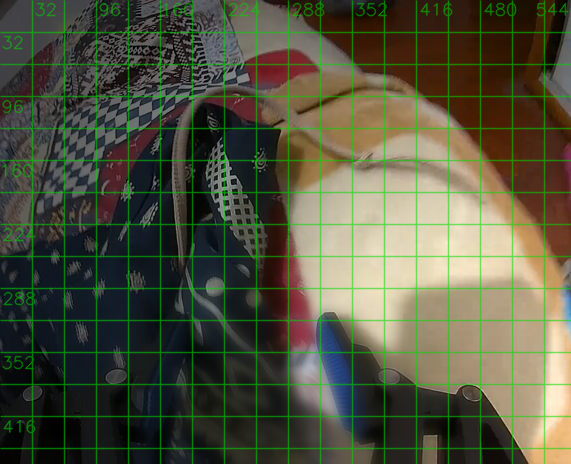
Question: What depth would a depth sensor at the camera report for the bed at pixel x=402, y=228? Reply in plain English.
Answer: I'd say 133 millimeters.

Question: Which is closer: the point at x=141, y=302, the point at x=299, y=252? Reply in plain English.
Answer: The point at x=141, y=302, by the look of it.

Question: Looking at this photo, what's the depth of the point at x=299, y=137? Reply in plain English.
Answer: 170 millimeters or so.

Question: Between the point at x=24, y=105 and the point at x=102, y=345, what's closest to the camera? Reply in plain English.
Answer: That's the point at x=102, y=345.

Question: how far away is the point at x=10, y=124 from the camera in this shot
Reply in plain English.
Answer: Approximately 394 millimeters.

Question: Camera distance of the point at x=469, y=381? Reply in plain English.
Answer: The depth is 97 millimeters.

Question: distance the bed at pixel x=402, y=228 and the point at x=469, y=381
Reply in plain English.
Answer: It comes to 78 millimeters.

